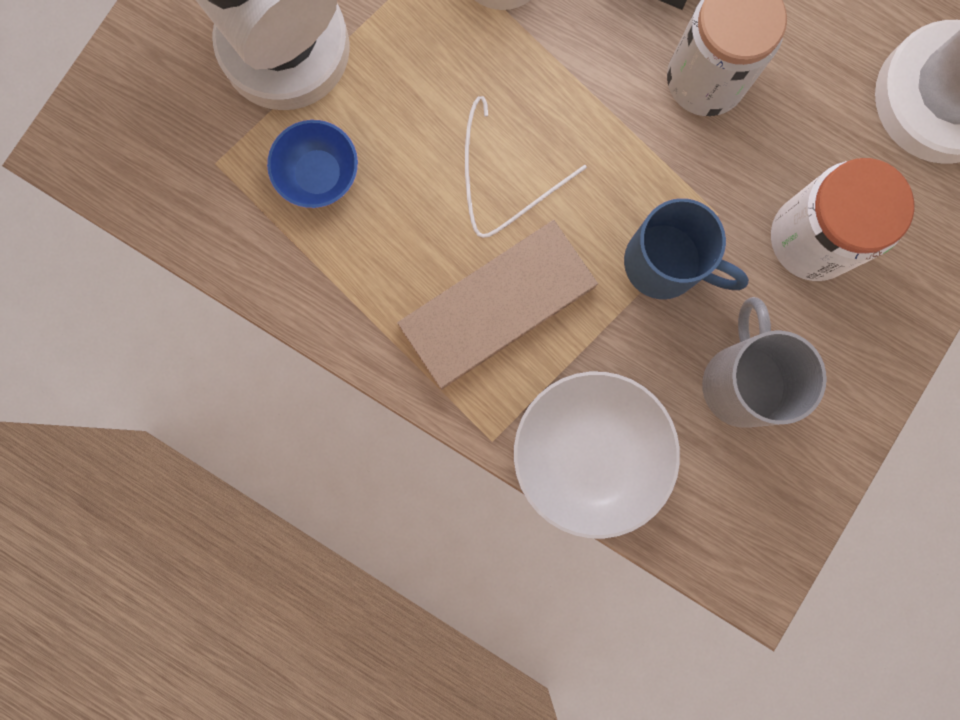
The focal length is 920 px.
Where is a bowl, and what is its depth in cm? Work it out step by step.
Location: (596, 455)
Edges: (514, 455), (679, 455)
Size in pixels = 679 - 514 = 165 px
Real size ≈ 15.1 cm
Depth = focal length · real size / size in pixels = 920 · 15.1 / 165 = 84.2 cm
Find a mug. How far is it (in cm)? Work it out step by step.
Location: (679, 251)
Edges: (624, 254), (725, 242)
Size in pixels = √((725 - 624)² + (254 - 242)²) = 102 px
Real size ≈ 9.3 cm
Depth = focal length · real size / size in pixels = 920 · 9.3 / 102 = 83.9 cm
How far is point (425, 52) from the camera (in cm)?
91.7
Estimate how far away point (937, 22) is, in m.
0.89
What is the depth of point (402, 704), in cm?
109.5
